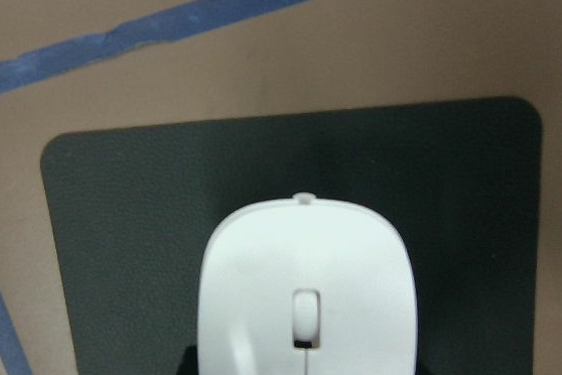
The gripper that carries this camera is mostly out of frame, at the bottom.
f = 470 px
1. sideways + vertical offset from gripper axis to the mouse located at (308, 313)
You'd go 0.0 cm right and 3.2 cm up.
